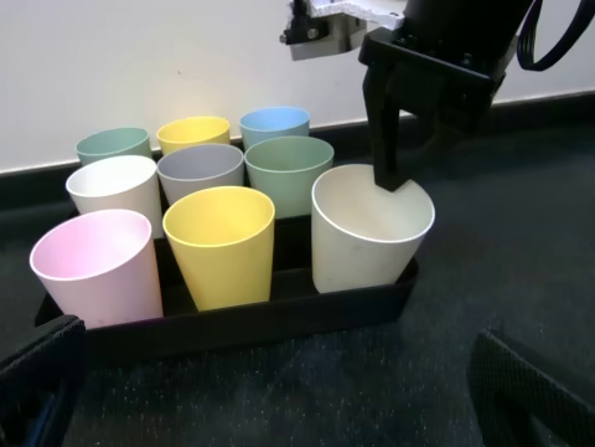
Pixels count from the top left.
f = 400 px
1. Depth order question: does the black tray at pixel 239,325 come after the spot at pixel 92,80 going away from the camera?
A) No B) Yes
A) No
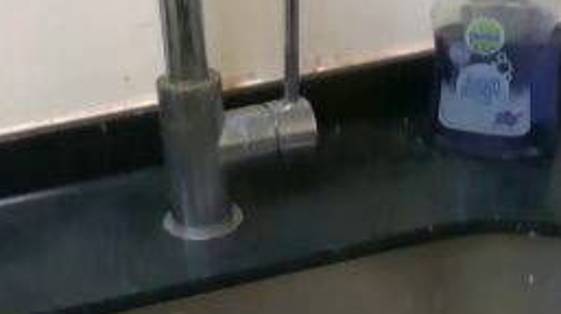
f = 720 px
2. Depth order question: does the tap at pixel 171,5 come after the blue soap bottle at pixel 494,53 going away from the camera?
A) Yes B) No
B) No
